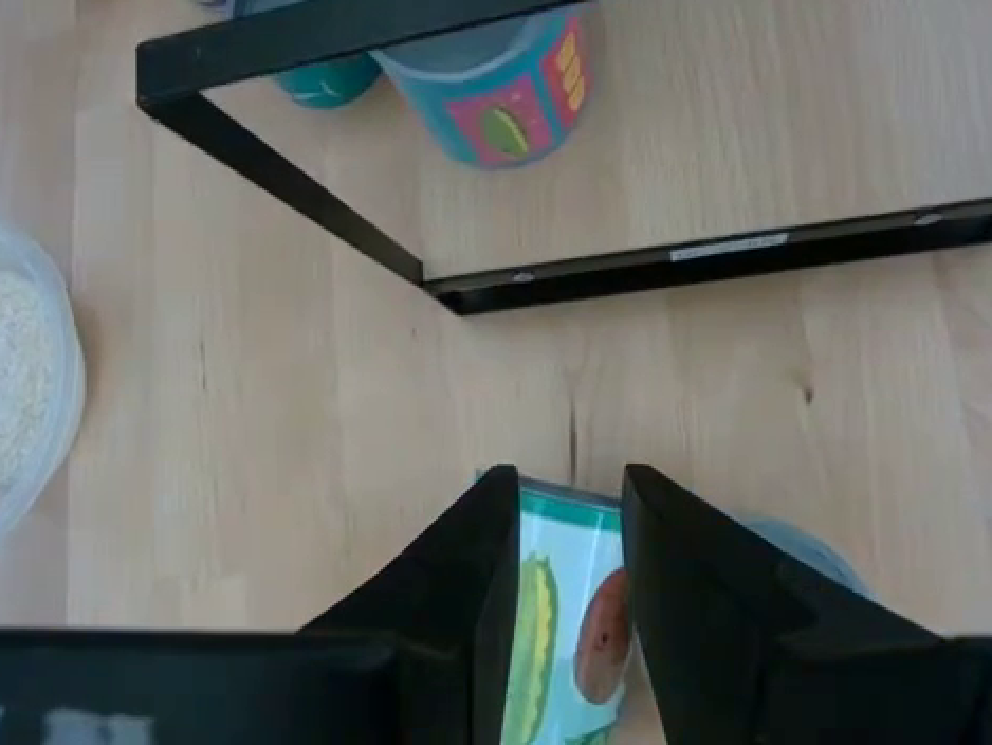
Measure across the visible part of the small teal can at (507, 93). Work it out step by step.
Real size ≈ 5.7 cm
Endpoints: (420, 113), (589, 75)
Apparent size = √((589 − 420)² + (113 − 75)²) = 173 px
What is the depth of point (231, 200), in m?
0.322
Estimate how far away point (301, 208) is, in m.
0.160
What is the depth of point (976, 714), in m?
0.036
